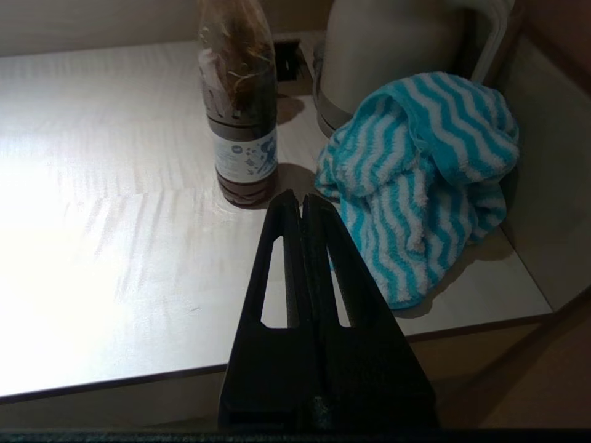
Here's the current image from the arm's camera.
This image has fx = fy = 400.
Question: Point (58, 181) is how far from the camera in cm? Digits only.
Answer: 45.1

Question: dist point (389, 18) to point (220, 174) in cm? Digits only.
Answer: 21.8

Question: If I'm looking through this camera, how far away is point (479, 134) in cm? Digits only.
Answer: 30.8

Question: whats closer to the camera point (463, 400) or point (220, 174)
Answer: point (220, 174)

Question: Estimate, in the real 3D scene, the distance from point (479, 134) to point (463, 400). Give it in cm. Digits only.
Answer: 44.5

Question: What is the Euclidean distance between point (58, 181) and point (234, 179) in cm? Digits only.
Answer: 22.5

